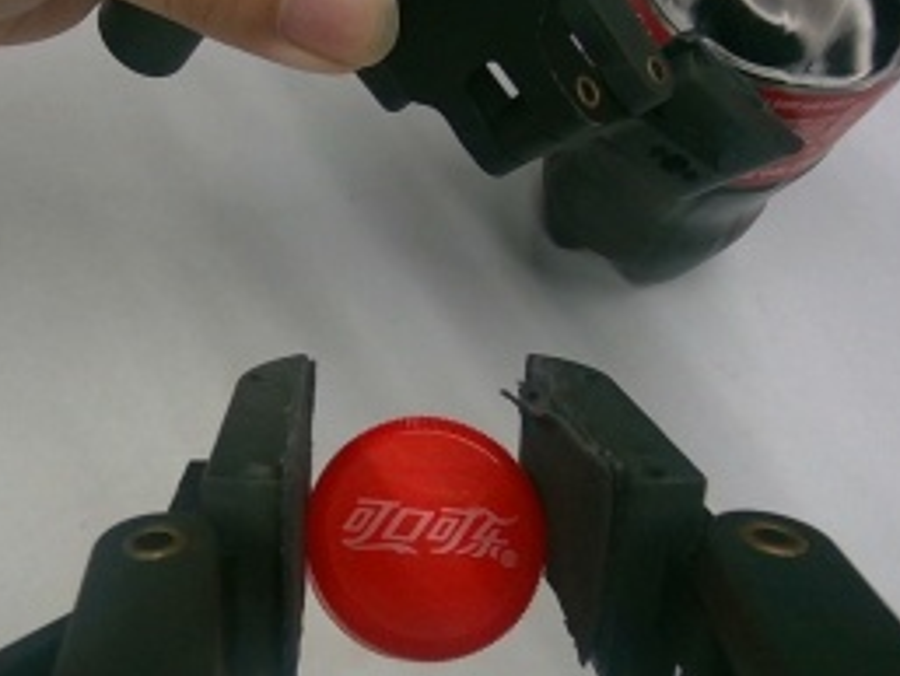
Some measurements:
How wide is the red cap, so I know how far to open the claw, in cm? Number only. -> 2.5
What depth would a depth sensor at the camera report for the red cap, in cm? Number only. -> 7.8
